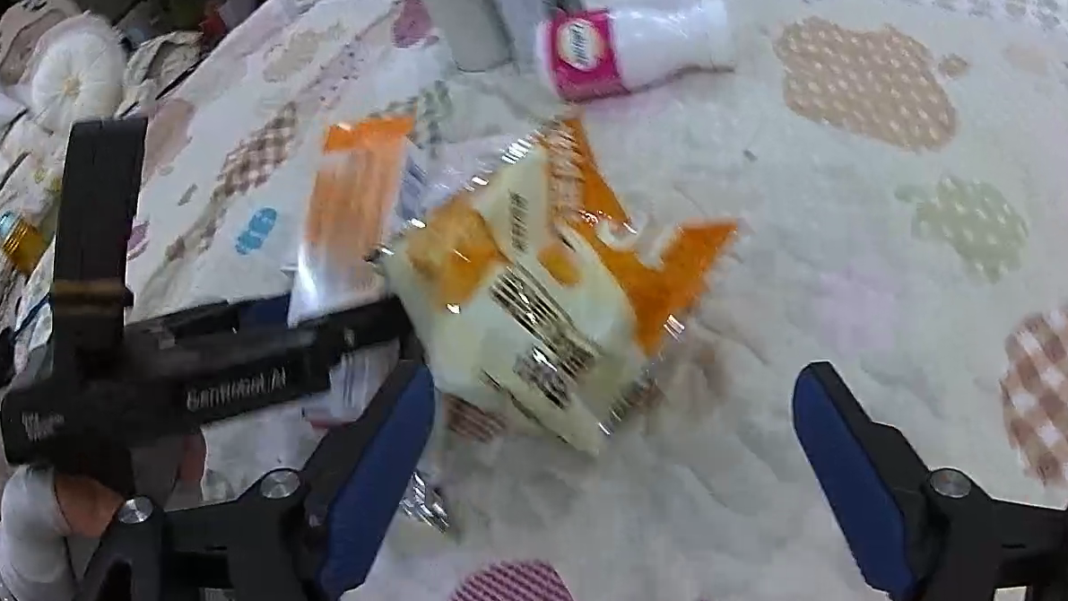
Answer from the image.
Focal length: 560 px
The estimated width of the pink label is 35 millimetres.
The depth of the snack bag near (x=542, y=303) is 161 millimetres.
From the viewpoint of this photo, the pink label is 283 millimetres away.
